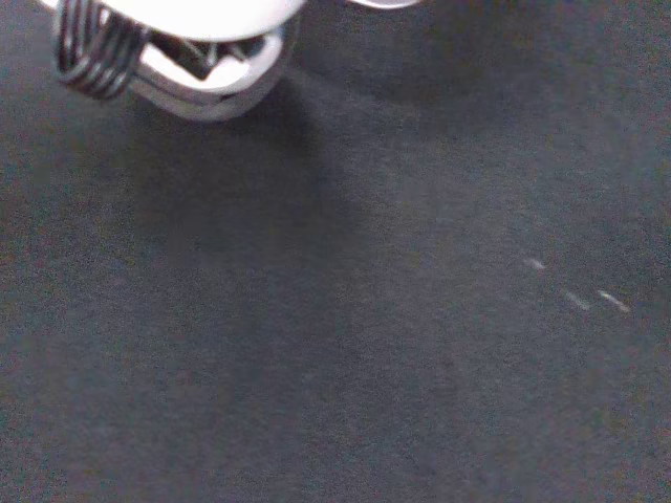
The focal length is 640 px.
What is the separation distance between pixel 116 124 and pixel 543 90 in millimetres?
91

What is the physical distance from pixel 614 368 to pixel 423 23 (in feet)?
0.280

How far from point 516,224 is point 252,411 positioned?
63 mm

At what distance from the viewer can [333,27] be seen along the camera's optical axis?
145 mm

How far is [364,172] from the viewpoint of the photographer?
130 mm

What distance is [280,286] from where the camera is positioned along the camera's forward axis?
0.119 metres

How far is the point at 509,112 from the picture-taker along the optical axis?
0.456ft

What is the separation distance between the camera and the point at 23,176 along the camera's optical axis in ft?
0.408

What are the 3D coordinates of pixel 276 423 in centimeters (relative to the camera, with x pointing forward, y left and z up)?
(10.9, 1.1, -2.9)

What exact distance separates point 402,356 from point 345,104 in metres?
0.056

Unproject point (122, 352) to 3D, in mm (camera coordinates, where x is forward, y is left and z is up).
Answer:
(112, 37, -17)

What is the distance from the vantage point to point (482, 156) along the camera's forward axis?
134 mm

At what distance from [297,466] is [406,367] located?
2.5 cm

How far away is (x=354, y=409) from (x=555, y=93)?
83 millimetres

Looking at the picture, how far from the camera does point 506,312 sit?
12.0cm

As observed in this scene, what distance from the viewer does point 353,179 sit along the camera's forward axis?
0.424 ft

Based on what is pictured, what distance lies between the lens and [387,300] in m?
0.119

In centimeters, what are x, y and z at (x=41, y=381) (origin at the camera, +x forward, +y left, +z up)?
(10.9, 5.0, -2.2)
